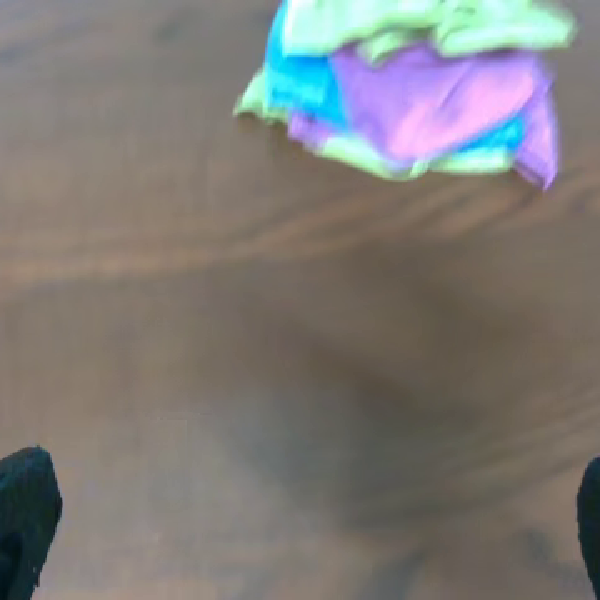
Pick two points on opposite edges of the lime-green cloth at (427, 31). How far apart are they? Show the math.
Physical size ≈ 18.8 cm
Opposite edges: (284, 31), (574, 31)
Apparent size = 574 − 284 = 290 px
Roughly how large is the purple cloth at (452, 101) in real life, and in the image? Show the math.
Physical size ≈ 12.6 cm
Opposite edges: (343, 104), (531, 99)
Apparent size = √((531 − 343)² + (104 − 99)²) = 188 px
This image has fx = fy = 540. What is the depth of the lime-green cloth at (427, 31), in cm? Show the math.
Depth = focal length × physical size ÷ apparent size = 540 × 18.8 ÷ 290 = 35.0 cm
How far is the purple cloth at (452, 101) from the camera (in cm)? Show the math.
Depth = focal length × physical size ÷ apparent size = 540 × 12.6 ÷ 188 = 36.2 cm
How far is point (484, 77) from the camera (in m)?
0.349
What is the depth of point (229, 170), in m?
0.379
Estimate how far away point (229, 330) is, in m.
0.310
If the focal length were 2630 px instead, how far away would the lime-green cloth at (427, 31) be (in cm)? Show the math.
Depth = focal length × physical size ÷ apparent size = 2630 × 18.8 ÷ 290 = 170.5 cm
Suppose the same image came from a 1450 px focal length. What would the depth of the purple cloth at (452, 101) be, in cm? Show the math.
Depth = focal length × physical size ÷ apparent size = 1450 × 12.6 ÷ 188 = 97.2 cm
